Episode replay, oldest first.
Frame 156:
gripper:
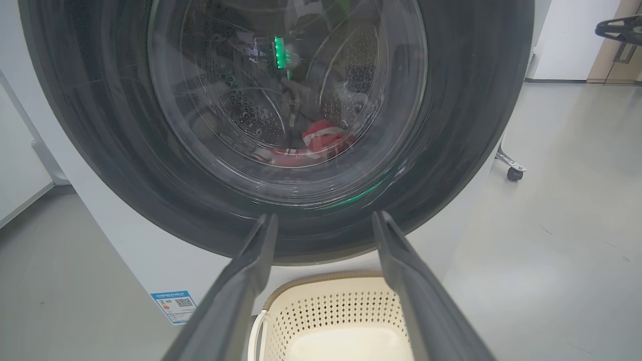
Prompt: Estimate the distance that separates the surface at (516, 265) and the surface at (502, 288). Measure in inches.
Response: 5.7 inches

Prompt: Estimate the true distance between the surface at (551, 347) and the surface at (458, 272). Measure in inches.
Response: 10.2 inches

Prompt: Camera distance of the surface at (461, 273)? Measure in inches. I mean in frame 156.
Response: 27.7 inches

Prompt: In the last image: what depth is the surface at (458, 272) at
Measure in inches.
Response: 27.7 inches

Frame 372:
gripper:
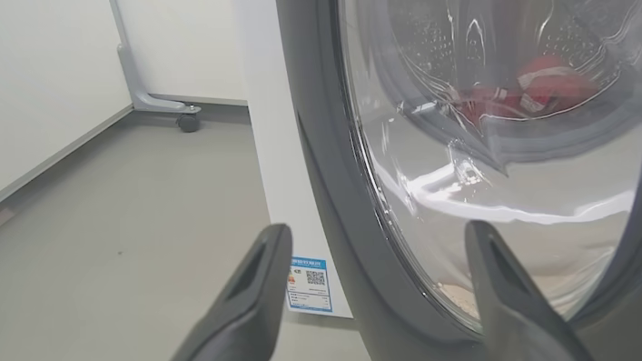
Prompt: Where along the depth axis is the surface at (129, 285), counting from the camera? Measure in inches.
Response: 25.9 inches

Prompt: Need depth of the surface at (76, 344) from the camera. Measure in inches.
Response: 22.6 inches

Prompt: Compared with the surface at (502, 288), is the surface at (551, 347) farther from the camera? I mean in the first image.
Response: no

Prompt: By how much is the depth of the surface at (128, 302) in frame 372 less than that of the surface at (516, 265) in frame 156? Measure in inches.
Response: 5.3 inches

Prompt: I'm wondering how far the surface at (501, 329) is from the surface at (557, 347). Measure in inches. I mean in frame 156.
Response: 5.6 inches

